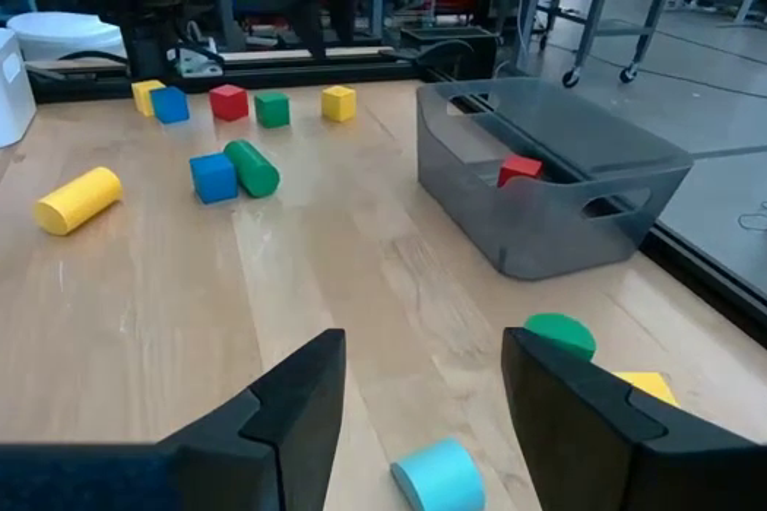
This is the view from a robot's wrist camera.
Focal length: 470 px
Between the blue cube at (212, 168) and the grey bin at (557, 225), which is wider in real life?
The grey bin
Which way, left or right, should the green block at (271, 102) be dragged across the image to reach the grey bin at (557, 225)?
Right
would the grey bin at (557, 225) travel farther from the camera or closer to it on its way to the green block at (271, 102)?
Farther
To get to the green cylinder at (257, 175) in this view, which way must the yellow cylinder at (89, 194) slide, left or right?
Right
